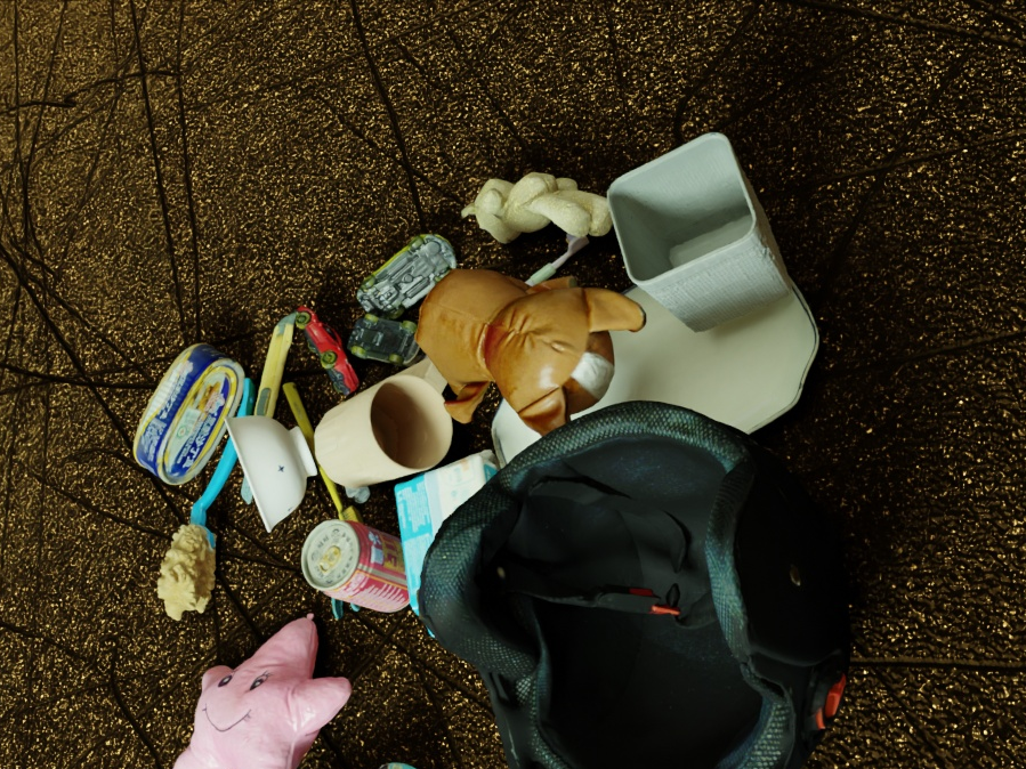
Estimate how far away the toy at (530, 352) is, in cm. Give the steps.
Edges: (416, 326), (644, 326)
True span parallel to the image plane ≈ 17.5 cm
Span in the image = 644 - 416 = 228 px
Focal length ≈ 1050 px
Distance from the camera = focal length · true span / span in the image = 1050 · 17.5 / 228 = 80.6 cm
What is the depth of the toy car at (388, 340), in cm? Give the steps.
Edges: (351, 333), (420, 353)
True span parallel to the image plane ≈ 6.9 cm
Span in the image = √((420 - 351)² + (353 - 333)²) = 72 px
Distance from the camera = focal length · true span / span in the image = 1050 · 6.9 / 72 = 100.6 cm
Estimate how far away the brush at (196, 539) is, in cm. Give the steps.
Edges: (244, 378), (192, 610)
True span parallel to the image plane ≈ 23.9 cm
Span in the image = √((244 - 192)² + (610 - 378)²) = 238 px
Distance from the camera = focal length · true span / span in the image = 1050 · 23.9 / 238 = 105.4 cm
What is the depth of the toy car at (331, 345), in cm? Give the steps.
Edges: (301, 305), (355, 391)
True span parallel to the image plane ≈ 10.0 cm
Span in the image = √((355 - 301)² + (391 - 305)²) = 102 px
Distance from the camera = focal length · true span / span in the image = 1050 · 10.0 / 102 = 102.9 cm
